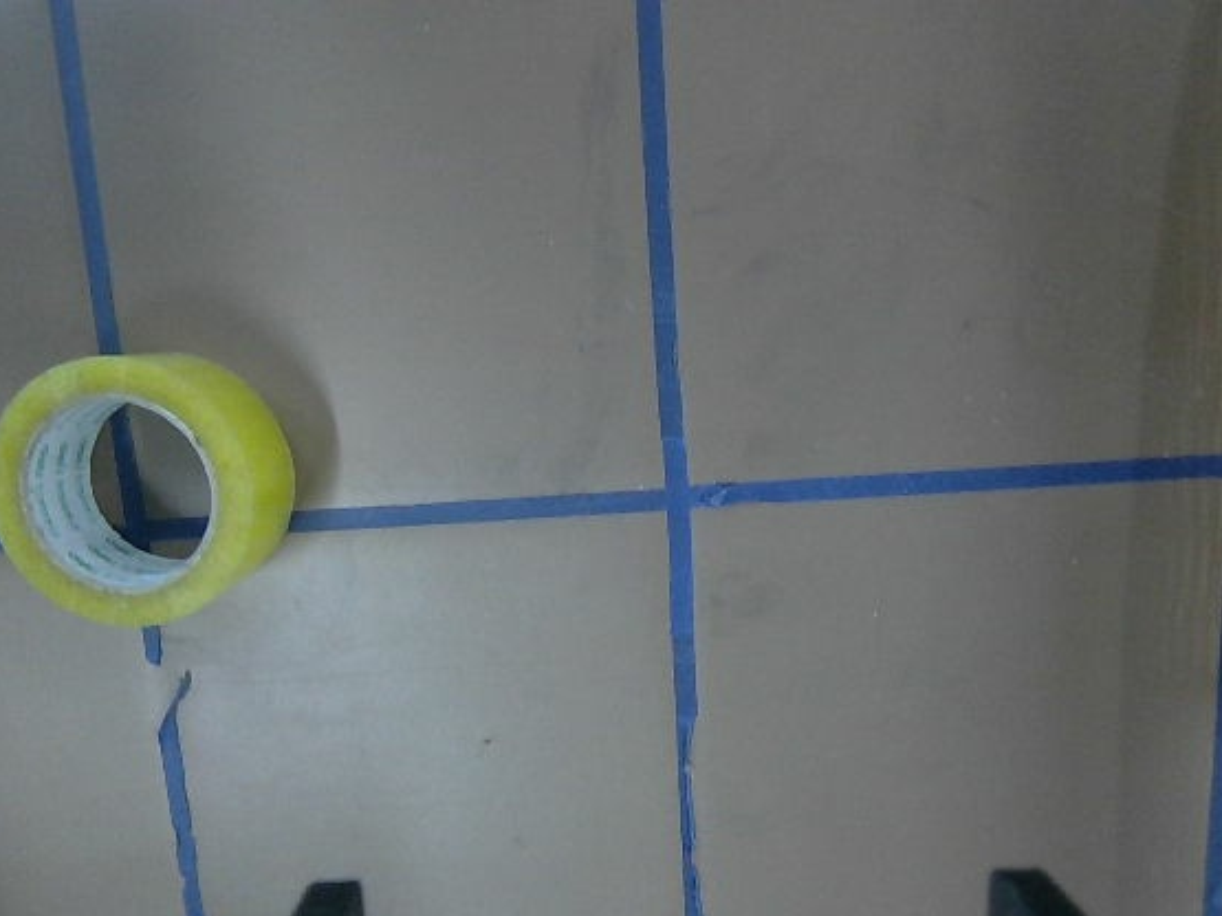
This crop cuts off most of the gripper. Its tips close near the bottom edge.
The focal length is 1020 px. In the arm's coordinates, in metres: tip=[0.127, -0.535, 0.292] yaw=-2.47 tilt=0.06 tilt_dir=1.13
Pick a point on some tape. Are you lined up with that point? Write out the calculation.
Tape: at (53, 529)
Where the gripper would land: (661, 574)
Error right in the image: about -0.253 m
Error up in the image: about 0.032 m
Image right, in the arm's axes = (cos(yaw), sin(yaw)) = (cos(-2.47), sin(-2.47)) = (-0.783, -0.622)
Image up, in the arm's axes = (-sin(yaw), cos(yaw)) = (0.622, -0.783)
Move = error right * image right + error up * image up = -0.253 * (-0.783, -0.622) + 0.032 * (0.622, -0.783) = (0.218, 0.132) m
Goal = tip + move = (0.127, -0.535) + (0.218, 0.132) = (0.345, -0.403) m
Length of the move = sqrt(0.218^2 + 0.132^2) = 0.255 m
Lined up (within 0.02 m)? 0.255 >= 0.02, so no
